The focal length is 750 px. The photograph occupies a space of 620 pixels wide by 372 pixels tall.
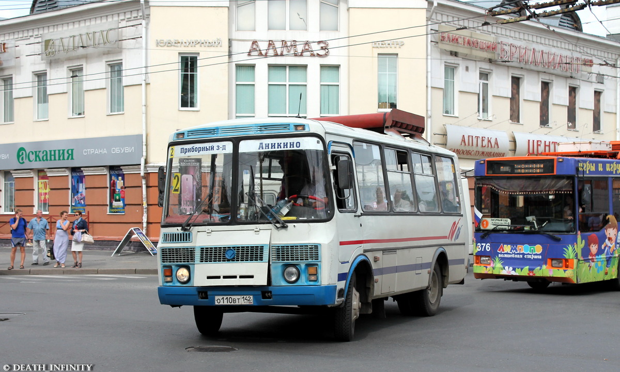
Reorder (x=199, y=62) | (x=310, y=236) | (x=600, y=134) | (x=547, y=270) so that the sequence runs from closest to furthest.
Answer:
(x=310, y=236), (x=547, y=270), (x=199, y=62), (x=600, y=134)

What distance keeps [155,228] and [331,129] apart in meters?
18.1

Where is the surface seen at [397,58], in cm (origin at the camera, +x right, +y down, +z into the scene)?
(307, -448, 2633)

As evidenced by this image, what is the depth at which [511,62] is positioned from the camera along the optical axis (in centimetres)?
3014

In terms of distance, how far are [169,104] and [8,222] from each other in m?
9.98

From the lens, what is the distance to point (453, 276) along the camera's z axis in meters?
12.7

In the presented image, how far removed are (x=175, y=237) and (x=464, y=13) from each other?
22060 mm

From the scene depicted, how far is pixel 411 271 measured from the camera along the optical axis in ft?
36.1

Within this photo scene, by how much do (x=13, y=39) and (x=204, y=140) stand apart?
24239 mm

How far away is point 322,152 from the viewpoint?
8680 mm

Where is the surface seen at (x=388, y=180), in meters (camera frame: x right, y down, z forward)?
(1.09, -0.07, 10.43)

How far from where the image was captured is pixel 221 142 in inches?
353

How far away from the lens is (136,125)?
2641cm

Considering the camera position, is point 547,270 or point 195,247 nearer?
point 195,247

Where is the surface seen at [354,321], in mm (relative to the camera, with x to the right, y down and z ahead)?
(549, 1681, 9320)

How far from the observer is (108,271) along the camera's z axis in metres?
20.7

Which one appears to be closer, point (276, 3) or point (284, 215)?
point (284, 215)

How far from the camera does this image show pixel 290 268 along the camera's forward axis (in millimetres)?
8445

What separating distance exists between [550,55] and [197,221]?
87.2 feet

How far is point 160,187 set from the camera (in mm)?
9344

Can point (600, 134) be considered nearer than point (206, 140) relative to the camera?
No

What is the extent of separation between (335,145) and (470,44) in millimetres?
20865

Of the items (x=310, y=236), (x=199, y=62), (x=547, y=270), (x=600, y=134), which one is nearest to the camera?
(x=310, y=236)
